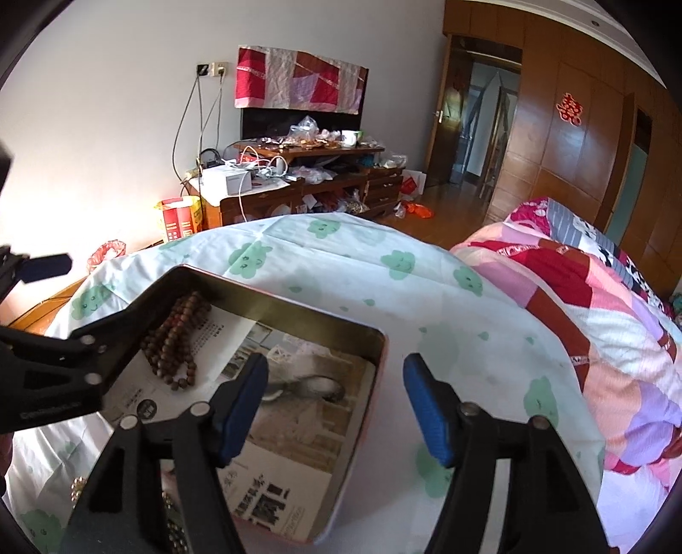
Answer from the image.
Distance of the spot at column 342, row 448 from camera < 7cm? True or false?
false
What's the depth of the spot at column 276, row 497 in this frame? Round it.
about 12cm
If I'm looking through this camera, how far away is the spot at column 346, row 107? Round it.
about 144cm
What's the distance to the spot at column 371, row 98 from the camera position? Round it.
about 167cm
